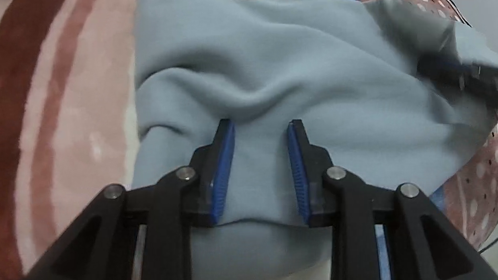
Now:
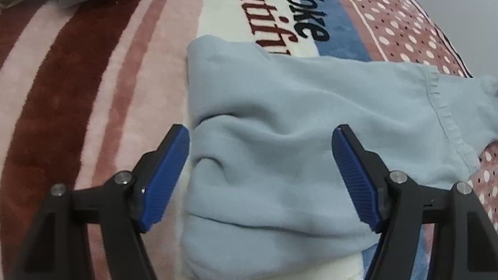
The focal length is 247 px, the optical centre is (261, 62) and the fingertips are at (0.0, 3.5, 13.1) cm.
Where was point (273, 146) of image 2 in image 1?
[240, 105]
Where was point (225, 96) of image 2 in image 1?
[175, 44]
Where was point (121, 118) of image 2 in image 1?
[60, 90]
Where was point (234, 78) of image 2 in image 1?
[186, 22]
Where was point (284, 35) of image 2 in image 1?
out of view
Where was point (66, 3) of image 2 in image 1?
out of view
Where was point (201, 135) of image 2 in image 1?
[148, 97]
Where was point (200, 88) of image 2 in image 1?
[145, 38]
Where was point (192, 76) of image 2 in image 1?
[139, 27]
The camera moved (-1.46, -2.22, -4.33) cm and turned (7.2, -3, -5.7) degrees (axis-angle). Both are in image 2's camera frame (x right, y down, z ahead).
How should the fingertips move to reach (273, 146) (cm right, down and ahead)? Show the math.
Match in image 1: (240, 105)
Lens distortion: small
Corrected for the turn = (240, 105) rotated by (-7.2, 3, 5.7) degrees = (247, 136)
Shift in x = 247 - 273 = -26 px
Pixels from centre = 247 - 261 = -14 px
Depth = (focal length × move right - pixels from centre × move ahead) / shift = (247 × (-1.46) - (-14) × (-4.33)) / (-26) = (-360.62 - 60.62) / (-26) = -421.24 / (-26) = 16.2 cm
Right of the camera ≈ 0.9 cm
Down from the camera ≈ 5.7 cm
From the fingertips = (right, down, depth) - fingertips = (0.9, 5.7, 16.2) - (0.0, 3.5, 13.1) = (0.9, 2.2, 3.1) cm
Would the fingertips close on that exact spot? no
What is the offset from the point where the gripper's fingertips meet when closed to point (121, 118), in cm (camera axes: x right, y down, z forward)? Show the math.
Match in image 1: (60, 90)
Lens distortion: too large to triangulate
Depth by eye ≈ 16.1 cm
Right of the camera ≈ -10.5 cm
Down from the camera ≈ 4.2 cm
From the fingertips = (right, down, depth) - fingertips = (-10.5, 4.2, 16.1) - (0.0, 3.5, 13.1) = (-10.5, 0.7, 3.0) cm
Would the fingertips close on that exact spot? no
